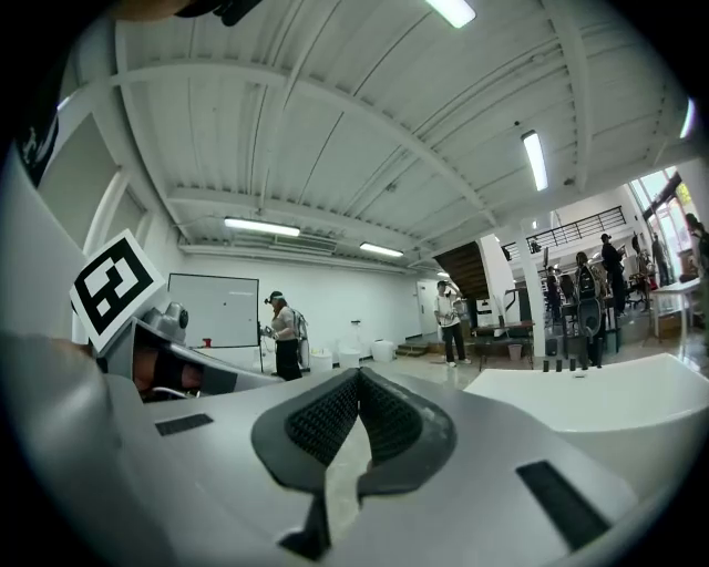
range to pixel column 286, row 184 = 2.1 metres.
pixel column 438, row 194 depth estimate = 2.5 metres.
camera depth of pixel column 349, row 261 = 4.2 metres.
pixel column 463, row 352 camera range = 3.0 metres.
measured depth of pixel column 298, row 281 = 3.8 metres.
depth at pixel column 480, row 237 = 3.4 metres.
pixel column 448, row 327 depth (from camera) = 3.0 metres.
